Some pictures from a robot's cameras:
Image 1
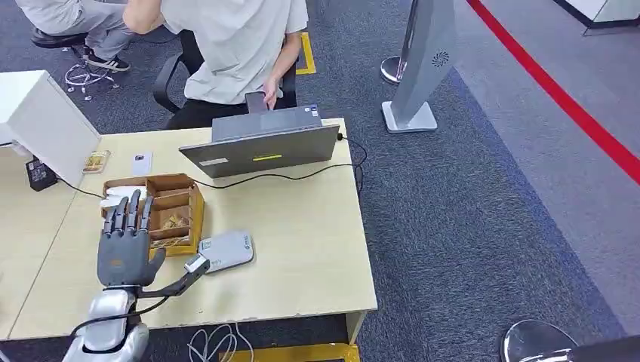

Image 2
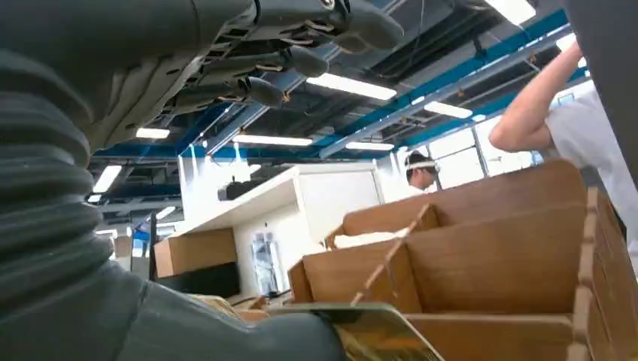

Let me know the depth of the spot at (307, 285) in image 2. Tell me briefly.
That's 0.301 m.
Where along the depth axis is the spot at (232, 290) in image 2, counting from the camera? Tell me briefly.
That's 1.116 m.
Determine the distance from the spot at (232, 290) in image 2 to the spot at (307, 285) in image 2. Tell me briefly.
They're about 0.911 m apart.
